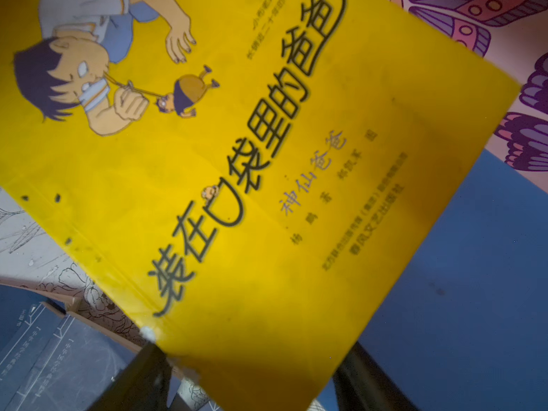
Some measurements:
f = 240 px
Input: From the camera's viewpoint, is the yellow book near (247, 180) closer in than the point at (453, 274)? Return a boolean.
Output: true
Input: Please tell me the depth of the point at (116, 83) as seen from the camera.
Output: 8.6 cm
Input: The point at (274, 59) or the point at (92, 303), which one's closer?
Output: the point at (274, 59)
Input: Camera distance of the point at (351, 388)?
Output: 8.1 cm
Input: For the log: distance between the point at (351, 388) and the yellow book near (247, 180)?
Output: 7.2 cm
Input: Distance of the point at (72, 245) from the lens?
Output: 7.7 cm
Input: Compute the depth of the point at (97, 277) in camera coordinates.
Output: 7.6 cm
